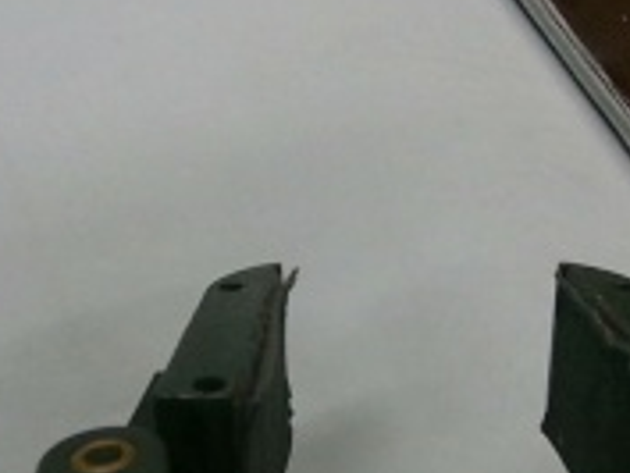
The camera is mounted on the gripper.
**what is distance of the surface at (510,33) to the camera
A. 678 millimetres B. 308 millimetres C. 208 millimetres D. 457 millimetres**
C. 208 millimetres

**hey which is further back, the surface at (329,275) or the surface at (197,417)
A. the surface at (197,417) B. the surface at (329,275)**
B. the surface at (329,275)

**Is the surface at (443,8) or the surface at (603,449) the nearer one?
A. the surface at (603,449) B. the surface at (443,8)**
A. the surface at (603,449)

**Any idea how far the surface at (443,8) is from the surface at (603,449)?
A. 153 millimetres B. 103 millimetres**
A. 153 millimetres

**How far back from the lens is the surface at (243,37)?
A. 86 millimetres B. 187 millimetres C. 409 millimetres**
B. 187 millimetres

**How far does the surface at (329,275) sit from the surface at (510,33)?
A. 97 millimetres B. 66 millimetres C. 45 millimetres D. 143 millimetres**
A. 97 millimetres

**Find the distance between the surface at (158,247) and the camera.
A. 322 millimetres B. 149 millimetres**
B. 149 millimetres

